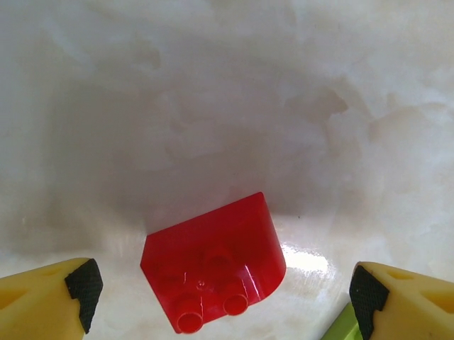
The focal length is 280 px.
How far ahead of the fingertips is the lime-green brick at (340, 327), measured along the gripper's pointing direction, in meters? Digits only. 0.013
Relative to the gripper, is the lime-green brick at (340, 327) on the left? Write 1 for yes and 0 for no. 0
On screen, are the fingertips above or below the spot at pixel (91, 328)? above
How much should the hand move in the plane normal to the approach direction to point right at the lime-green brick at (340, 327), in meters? right 0.053 and down 0.047
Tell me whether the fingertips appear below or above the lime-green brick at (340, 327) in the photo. above
